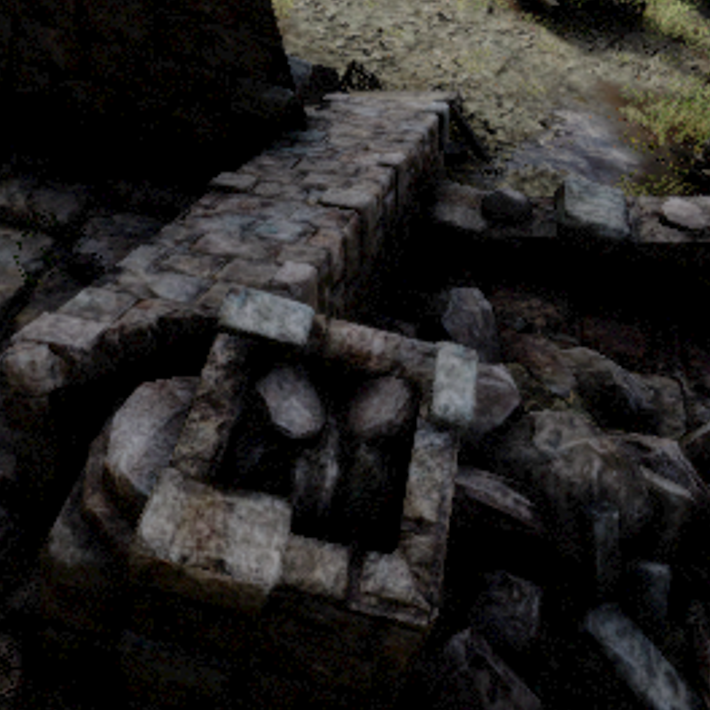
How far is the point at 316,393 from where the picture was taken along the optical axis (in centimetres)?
451

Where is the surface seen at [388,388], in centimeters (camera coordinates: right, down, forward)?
(17, 14, 454)

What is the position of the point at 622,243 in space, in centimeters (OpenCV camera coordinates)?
(259, -111, 826)

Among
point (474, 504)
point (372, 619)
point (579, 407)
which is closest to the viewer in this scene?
point (372, 619)

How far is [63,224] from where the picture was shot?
25.4 feet

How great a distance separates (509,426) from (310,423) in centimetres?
244

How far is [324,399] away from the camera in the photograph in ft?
15.2

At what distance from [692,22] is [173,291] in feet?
61.2

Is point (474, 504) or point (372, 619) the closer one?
point (372, 619)

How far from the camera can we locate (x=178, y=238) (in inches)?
241

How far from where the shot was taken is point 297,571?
13.1 feet

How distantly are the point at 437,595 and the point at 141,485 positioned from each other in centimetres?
142

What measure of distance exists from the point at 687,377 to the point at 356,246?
353 cm

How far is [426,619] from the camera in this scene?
3956mm

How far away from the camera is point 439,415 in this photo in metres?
4.35

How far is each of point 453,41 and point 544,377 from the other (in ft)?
34.7

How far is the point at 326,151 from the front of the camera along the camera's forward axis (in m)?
7.63

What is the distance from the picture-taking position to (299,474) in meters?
4.41

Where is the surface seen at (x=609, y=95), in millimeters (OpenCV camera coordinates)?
(4918, -5007, 15896)

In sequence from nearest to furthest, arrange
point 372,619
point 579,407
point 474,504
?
point 372,619 → point 474,504 → point 579,407

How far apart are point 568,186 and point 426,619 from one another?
18.5 ft
